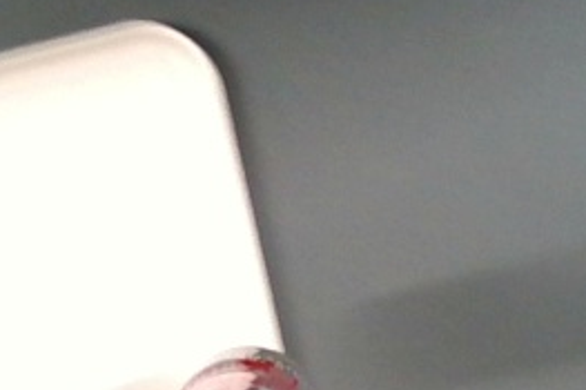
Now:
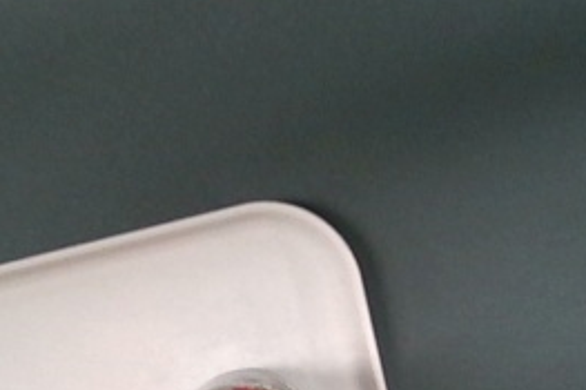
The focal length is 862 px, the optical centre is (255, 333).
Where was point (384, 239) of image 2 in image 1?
[245, 58]
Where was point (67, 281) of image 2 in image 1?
out of view
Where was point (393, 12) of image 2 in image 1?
out of view
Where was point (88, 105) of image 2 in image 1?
out of view
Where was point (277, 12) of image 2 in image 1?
out of view
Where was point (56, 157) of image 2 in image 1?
out of view
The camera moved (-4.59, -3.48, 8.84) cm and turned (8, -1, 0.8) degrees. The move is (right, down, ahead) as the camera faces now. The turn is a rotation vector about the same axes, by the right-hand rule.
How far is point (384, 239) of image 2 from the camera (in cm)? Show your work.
Match in image 1: (245, 58)
Lens distortion: small
Corrected for the turn = (245, 58) rotated by (-8, 1, -0.8) degrees = (257, 186)
Shift in x = 257 − 384 = -127 px
Pixels from centre = 257 − 255 = 2 px
Depth = (focal length × move right − pixels from centre × move ahead) / shift = (862 × (-4.59) − 2 × 8.84) / (-127) = (-3956.58 − 17.68) / (-127) = -3974.26 / (-127) = 31.3 cm
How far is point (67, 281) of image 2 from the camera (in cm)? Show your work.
Match in image 1: out of view, so can't triangulate
Depth ≈ 31.9 cm
